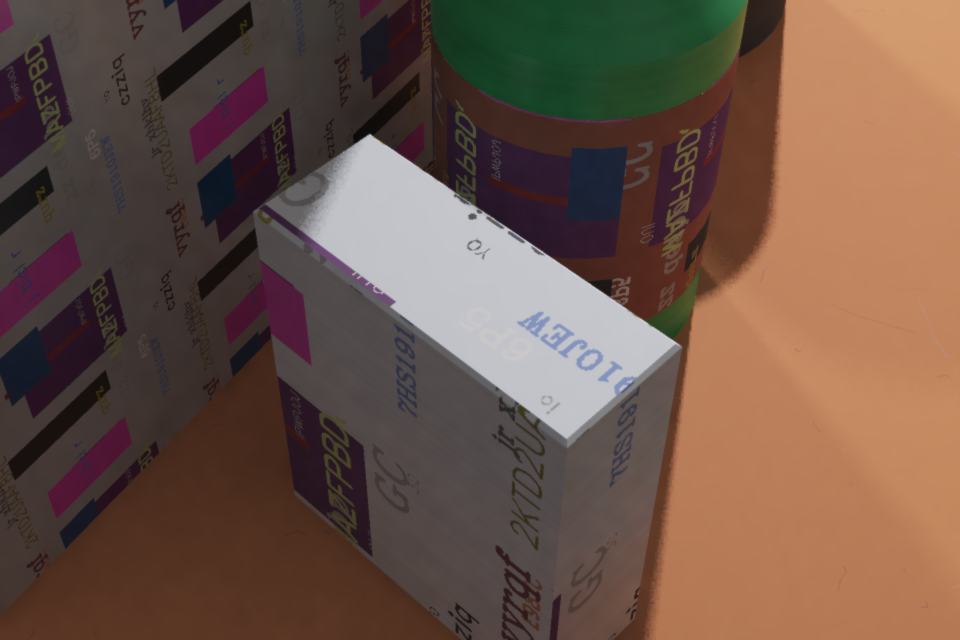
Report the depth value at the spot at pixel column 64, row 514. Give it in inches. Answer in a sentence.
The z-distance from the camera to the spot at pixel column 64, row 514 is 11.7 in.
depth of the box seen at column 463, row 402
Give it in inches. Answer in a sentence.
The image puts the box seen at column 463, row 402 at a depth of 9.1 in.
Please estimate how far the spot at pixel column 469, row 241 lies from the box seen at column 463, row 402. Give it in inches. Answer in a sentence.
distance from the spot at pixel column 469, row 241 to the box seen at column 463, row 402 is roughly 1.1 in
